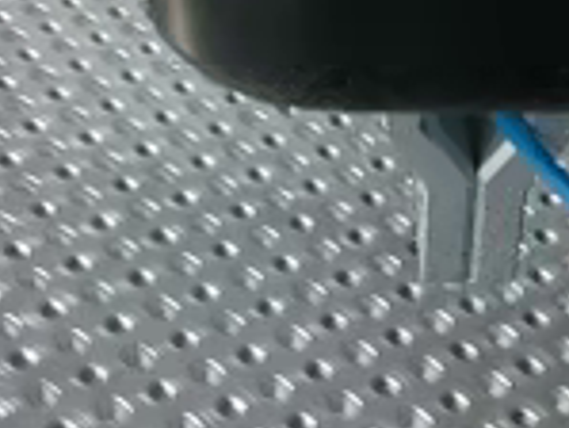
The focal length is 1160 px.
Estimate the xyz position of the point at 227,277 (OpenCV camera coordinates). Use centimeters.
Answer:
(-1.8, 2.0, 36.4)

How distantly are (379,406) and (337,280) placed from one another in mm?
54

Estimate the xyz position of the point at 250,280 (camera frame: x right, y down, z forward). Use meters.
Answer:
(-0.011, 0.021, 0.368)

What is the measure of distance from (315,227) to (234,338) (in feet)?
0.184

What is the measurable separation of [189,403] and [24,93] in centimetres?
15.7

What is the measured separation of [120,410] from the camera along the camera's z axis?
325mm

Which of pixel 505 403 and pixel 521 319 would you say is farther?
pixel 521 319

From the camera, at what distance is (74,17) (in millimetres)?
470

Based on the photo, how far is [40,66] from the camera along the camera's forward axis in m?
0.443

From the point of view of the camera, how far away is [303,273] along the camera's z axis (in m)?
0.367

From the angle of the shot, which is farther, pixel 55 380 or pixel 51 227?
pixel 51 227

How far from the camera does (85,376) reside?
335 millimetres

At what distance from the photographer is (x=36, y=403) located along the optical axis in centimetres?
32.7

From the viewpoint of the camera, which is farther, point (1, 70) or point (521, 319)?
point (1, 70)

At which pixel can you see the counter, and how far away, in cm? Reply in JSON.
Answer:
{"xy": [131, 426], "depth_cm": 31.9}

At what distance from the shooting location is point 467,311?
364 millimetres

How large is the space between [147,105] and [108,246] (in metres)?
0.076

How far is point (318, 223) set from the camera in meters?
0.385
